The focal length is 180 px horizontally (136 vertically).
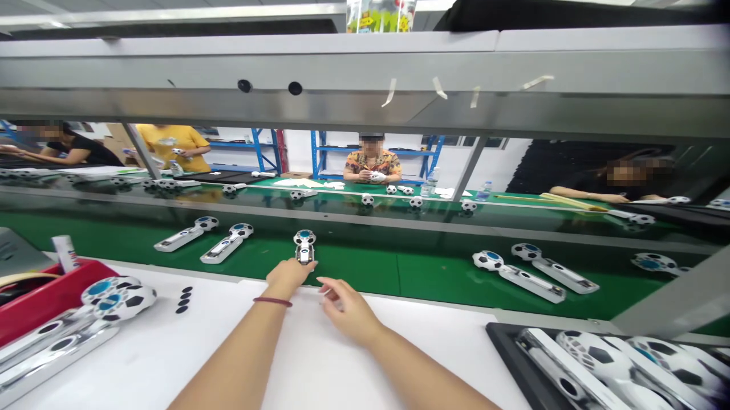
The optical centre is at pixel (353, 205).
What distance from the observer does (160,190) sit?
114.7cm

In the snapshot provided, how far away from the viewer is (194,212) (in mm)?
1685

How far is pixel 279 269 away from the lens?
36.8 centimetres

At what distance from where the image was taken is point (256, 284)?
39.8 centimetres

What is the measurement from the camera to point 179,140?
61.90 inches

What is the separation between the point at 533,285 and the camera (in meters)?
0.407

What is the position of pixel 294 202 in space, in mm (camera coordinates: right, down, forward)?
(-328, -25, 1004)

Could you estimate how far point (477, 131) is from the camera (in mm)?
866

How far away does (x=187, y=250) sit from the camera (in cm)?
51.2

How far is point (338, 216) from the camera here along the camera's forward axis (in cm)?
80.2

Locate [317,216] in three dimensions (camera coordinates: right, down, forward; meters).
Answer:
(-0.156, 0.061, 0.780)

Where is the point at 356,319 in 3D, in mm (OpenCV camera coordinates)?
(5, 227, 270)
